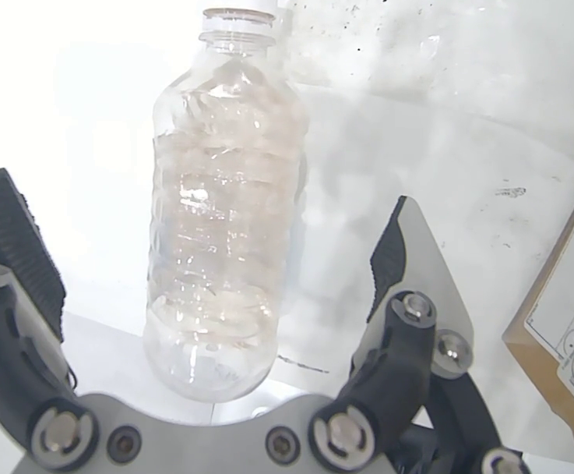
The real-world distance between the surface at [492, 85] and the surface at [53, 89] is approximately 223 millimeters.
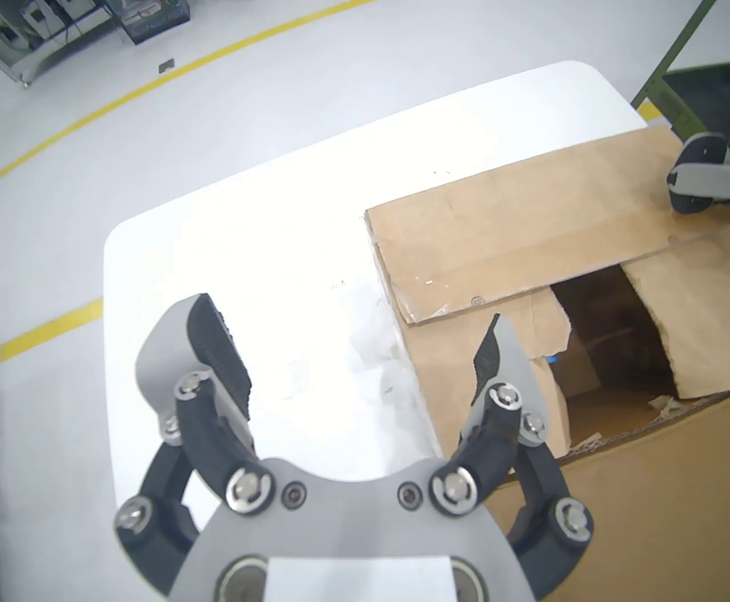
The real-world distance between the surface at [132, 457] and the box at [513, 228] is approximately 570 millimeters.
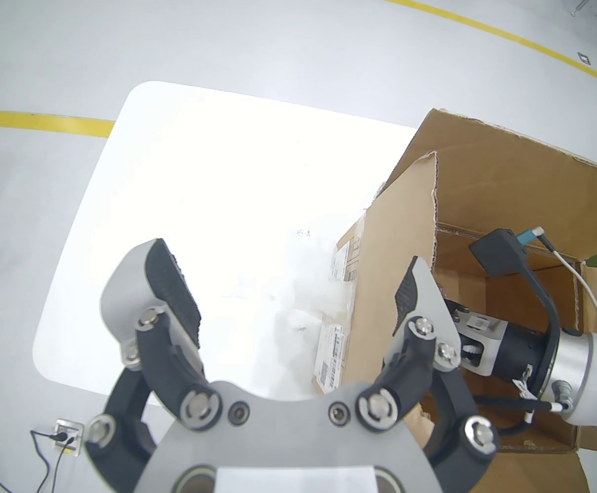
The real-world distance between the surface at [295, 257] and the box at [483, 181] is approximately 280 millimeters.
